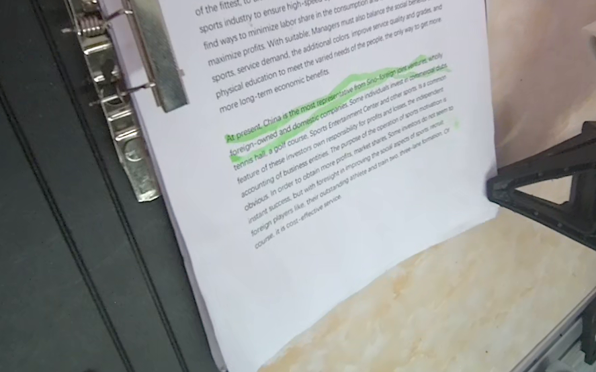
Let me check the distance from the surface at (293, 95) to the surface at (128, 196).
83 mm.
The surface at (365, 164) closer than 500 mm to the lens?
Yes.
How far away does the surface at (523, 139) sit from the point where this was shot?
333 mm.
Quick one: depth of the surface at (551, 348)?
456 mm.
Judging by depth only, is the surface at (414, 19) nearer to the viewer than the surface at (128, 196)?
No.
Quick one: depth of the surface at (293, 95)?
213 mm.
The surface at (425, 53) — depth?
250 mm.
